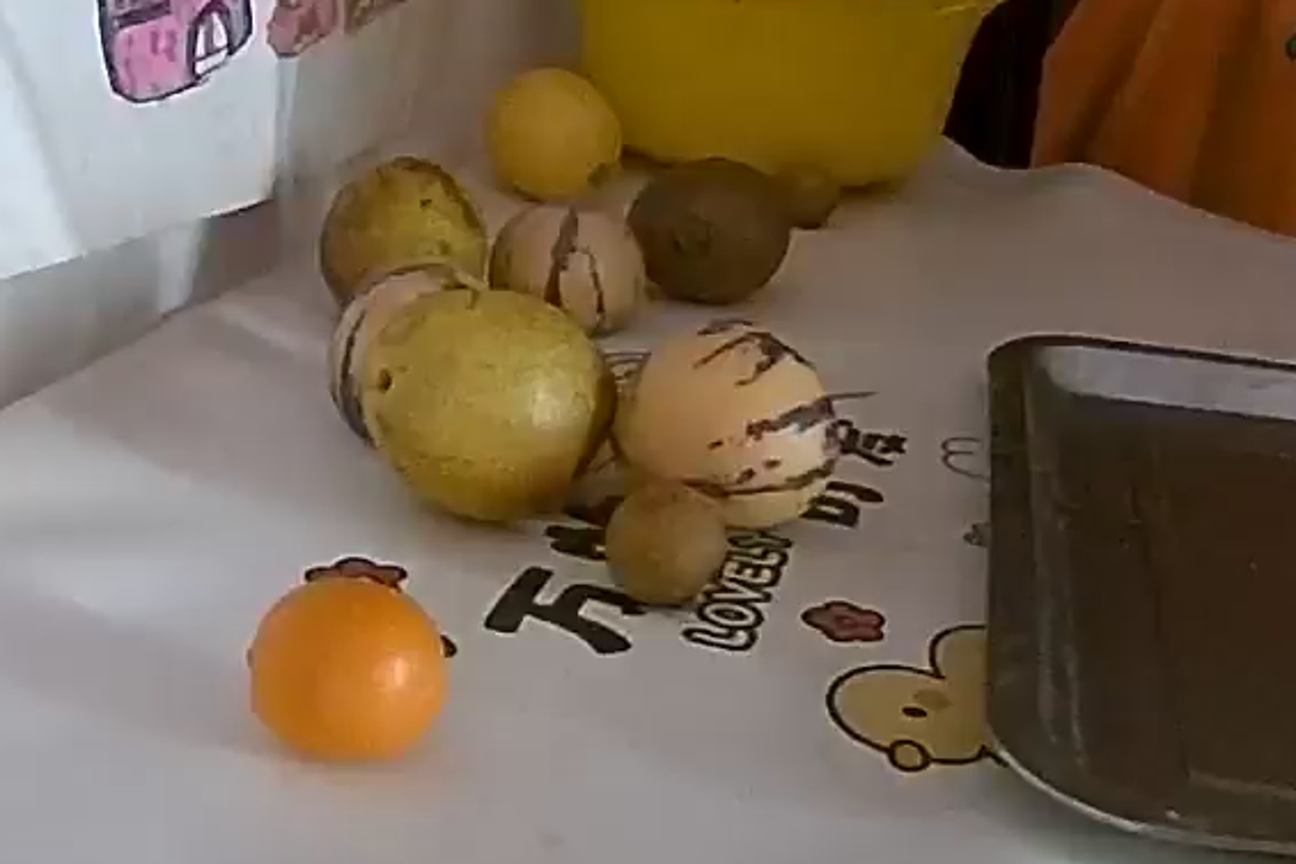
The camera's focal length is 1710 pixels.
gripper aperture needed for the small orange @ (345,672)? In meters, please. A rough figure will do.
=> My estimate is 0.04 m.
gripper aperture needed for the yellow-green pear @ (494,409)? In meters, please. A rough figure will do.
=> My estimate is 0.05 m.
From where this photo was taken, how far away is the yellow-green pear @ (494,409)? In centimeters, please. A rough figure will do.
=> I'd estimate 38 cm.
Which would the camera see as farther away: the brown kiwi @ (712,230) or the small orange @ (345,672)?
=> It's the brown kiwi.
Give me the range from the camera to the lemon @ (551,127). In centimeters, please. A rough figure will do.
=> 68 cm or so.
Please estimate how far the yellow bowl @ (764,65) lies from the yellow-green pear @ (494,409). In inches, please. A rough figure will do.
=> Looks like 14 in.
